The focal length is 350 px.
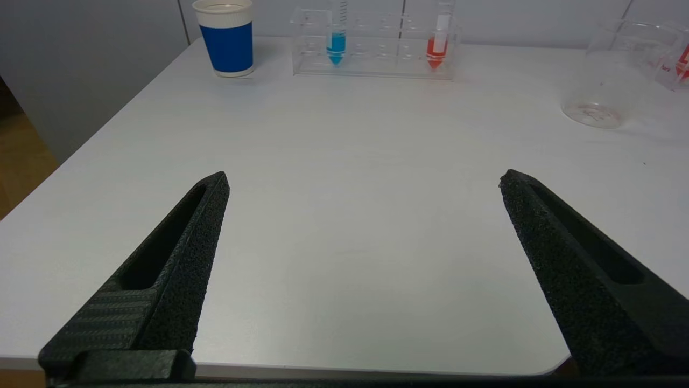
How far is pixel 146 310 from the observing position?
68mm

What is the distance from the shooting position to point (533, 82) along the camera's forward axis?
524 mm

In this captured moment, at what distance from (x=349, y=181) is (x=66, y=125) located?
34.60 inches

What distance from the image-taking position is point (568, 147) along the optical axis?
1.281 ft

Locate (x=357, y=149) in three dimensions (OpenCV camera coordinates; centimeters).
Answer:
(1.7, -4.5, 37.6)

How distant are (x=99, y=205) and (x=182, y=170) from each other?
76 mm

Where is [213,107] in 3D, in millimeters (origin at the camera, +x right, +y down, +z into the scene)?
(-162, -107, 440)

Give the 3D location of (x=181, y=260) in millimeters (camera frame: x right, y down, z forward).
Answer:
(-38, 16, 82)

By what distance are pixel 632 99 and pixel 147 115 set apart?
588mm

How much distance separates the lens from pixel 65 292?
0.241 m

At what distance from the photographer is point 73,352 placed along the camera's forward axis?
0.060 metres

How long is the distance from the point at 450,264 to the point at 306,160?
0.176 meters

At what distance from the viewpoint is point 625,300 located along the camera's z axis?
0.229ft

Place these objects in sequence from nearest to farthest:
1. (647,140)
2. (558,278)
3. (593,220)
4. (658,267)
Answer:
(558,278)
(658,267)
(593,220)
(647,140)

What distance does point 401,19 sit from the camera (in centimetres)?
62.5

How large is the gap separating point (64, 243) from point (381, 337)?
25.6 cm

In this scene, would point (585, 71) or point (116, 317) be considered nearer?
point (116, 317)

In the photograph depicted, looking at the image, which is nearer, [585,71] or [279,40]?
[585,71]

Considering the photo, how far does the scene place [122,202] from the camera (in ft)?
1.009

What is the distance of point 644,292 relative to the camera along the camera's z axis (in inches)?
2.82

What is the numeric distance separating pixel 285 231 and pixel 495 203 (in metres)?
0.191

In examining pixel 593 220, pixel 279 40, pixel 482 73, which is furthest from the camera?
pixel 279 40

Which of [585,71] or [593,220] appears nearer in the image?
[593,220]
